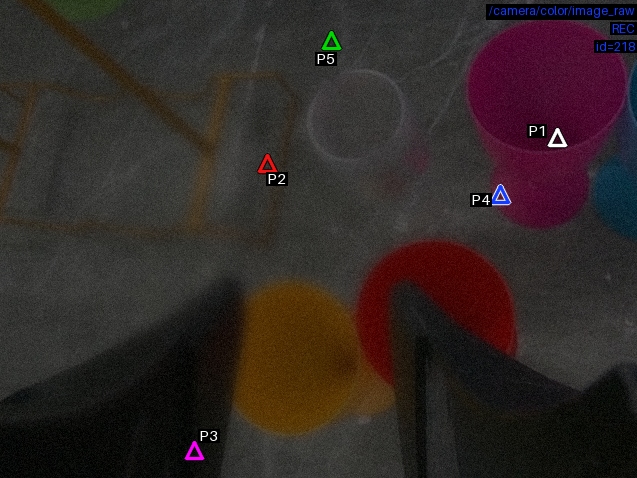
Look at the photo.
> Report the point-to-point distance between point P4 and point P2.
Approx. 22 centimetres.
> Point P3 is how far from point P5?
Approx. 51 centimetres.
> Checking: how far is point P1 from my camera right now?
Approx. 39 centimetres.
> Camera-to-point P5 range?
Approx. 56 centimetres.
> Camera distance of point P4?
Approx. 46 centimetres.
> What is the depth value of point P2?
Approx. 55 centimetres.
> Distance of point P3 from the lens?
Approx. 10 centimetres.
